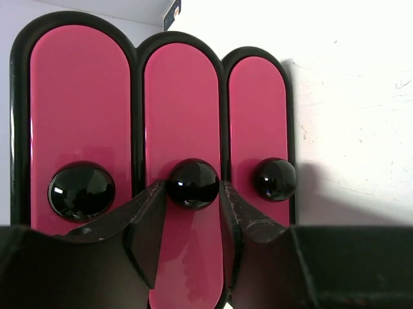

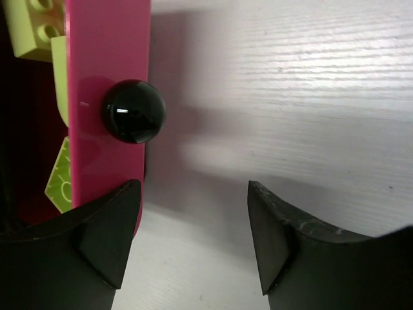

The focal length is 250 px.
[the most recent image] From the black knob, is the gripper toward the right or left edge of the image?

right

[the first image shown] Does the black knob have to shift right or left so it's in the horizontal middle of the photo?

right

